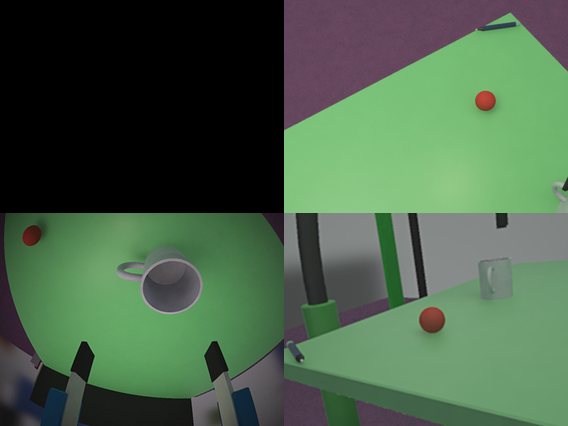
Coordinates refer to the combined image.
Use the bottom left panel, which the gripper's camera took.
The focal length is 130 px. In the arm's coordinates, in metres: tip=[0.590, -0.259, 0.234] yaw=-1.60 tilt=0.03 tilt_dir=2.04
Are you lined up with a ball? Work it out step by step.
Ball: at (32, 236)
Where the gripper would land: (151, 278)
Error right in the picture ≈ -0.215 m
Error up in the picture ≈ 0.117 m
Picture right, in the arm's axes = (cos(yaw), sin(yaw)) = (cos(-1.60), sin(-1.60)) = (-0.029, -1.000)
Picture up, in the arm's axes = (-sin(yaw), cos(yaw)) = (1.000, -0.029)
Move = error right * picture right + error up * picture up = -0.215 * (-0.029, -1.000) + 0.117 * (1.000, -0.029) = (0.123, 0.212) m
Target = tip + move = (0.590, -0.259) + (0.123, 0.212) = (0.713, -0.047) m
Length of the move = sqrt(0.123^2 + 0.212^2) = 0.245 m
Lined up (within 0.02 m)? 0.245 >= 0.02, so no
